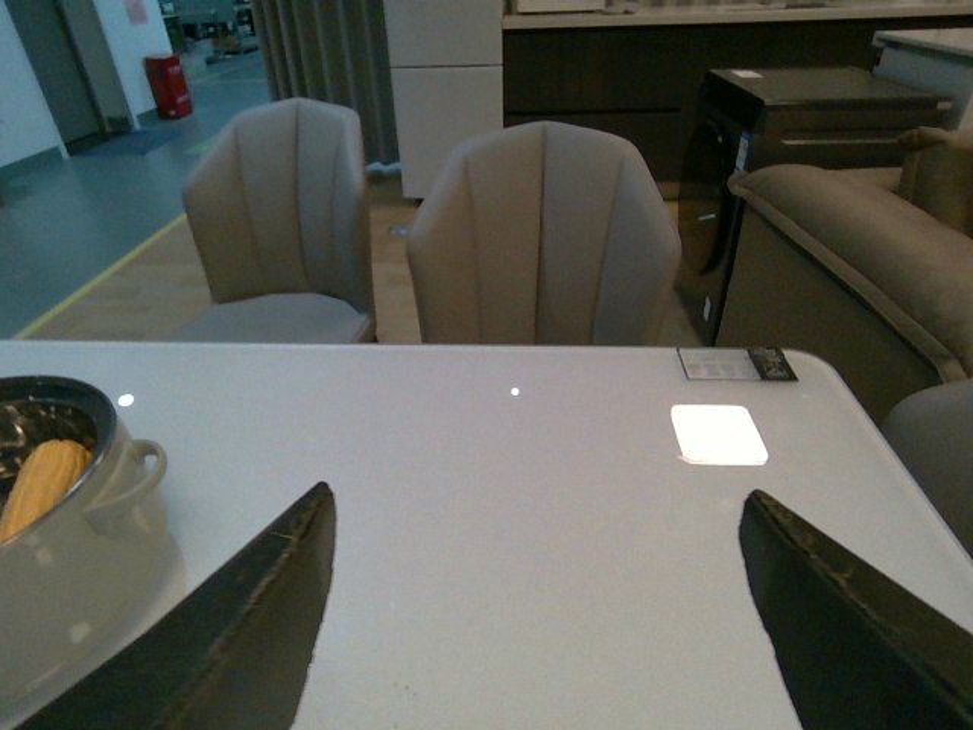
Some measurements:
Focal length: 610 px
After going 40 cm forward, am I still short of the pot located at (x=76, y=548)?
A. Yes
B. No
B
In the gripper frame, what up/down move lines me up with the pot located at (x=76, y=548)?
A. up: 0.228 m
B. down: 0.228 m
B
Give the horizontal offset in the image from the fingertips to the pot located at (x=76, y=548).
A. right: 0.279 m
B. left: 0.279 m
B
